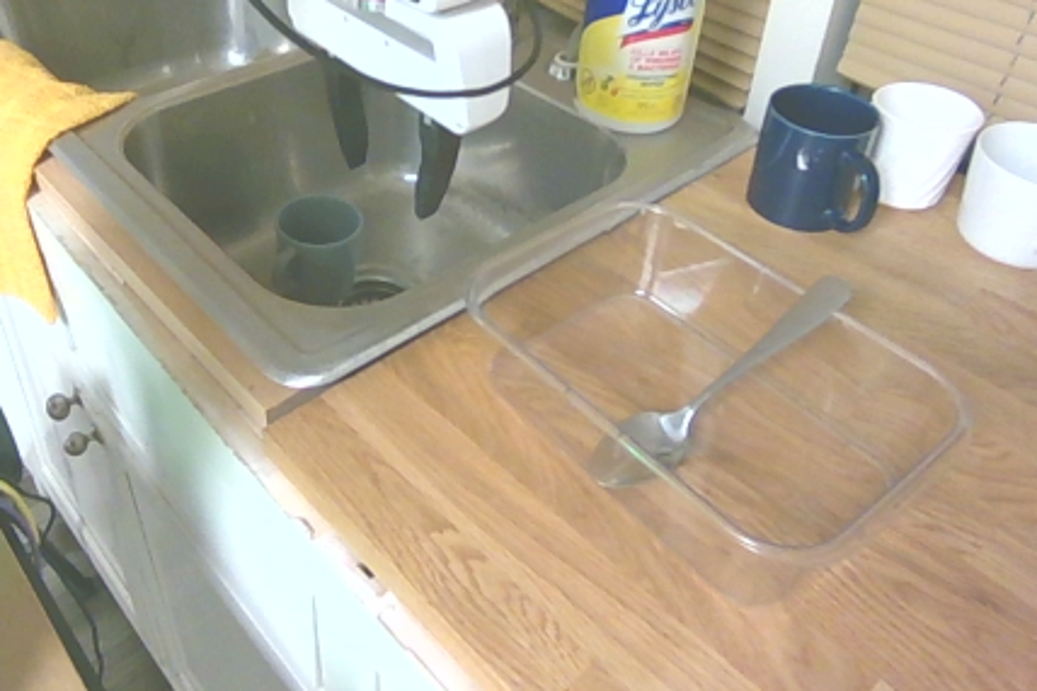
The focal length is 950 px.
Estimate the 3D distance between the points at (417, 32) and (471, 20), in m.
0.04
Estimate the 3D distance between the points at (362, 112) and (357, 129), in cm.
1.4
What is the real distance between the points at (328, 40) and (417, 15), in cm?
12.8
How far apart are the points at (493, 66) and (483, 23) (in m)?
0.03
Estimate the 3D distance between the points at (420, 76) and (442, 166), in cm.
7.6
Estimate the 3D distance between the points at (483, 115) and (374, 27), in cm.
9.7
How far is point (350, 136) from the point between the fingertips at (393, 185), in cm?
4.9
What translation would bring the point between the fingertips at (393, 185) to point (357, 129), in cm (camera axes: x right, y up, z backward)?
-2.7, 4.2, -0.7
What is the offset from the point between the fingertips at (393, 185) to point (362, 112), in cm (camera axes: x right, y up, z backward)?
-2.3, 5.4, -0.2
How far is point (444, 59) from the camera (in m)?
0.56
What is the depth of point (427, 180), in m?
0.64
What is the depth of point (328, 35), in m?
0.66
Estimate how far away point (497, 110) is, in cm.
57.6
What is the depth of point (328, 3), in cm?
64.4
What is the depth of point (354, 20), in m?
0.62
